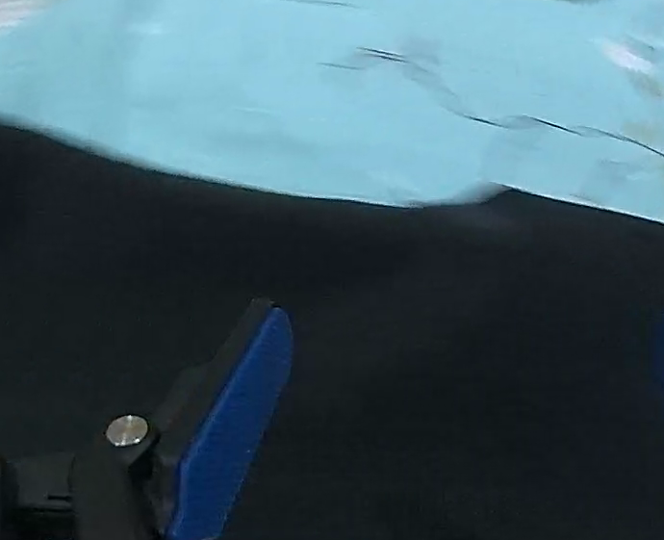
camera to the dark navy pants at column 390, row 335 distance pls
It's 205 mm away.
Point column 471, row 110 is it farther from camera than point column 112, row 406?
yes
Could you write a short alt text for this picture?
A blue-padded gripper finger in front of dark material, with light blue fabric above it.
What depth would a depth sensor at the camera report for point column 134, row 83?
Roughly 285 mm from the viewpoint.
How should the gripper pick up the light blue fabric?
Pinch it gently near its edge and lift slowly so it doesn't snag or bunch up.
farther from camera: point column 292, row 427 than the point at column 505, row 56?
no
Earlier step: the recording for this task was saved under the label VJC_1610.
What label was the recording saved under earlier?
VJC_1610
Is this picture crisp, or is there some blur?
Somewhat blurry, especially the fabric
